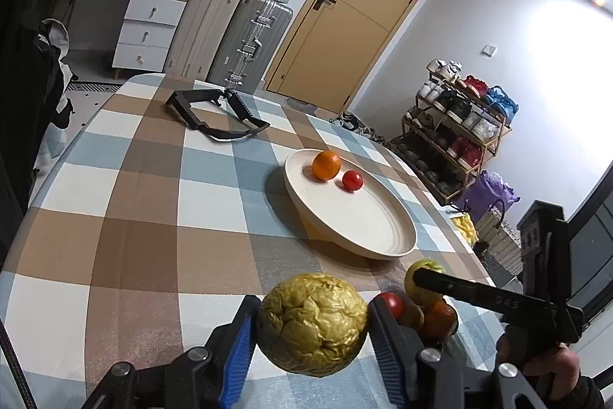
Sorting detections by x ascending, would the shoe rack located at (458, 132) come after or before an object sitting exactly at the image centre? after
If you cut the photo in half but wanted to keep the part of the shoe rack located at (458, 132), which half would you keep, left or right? right
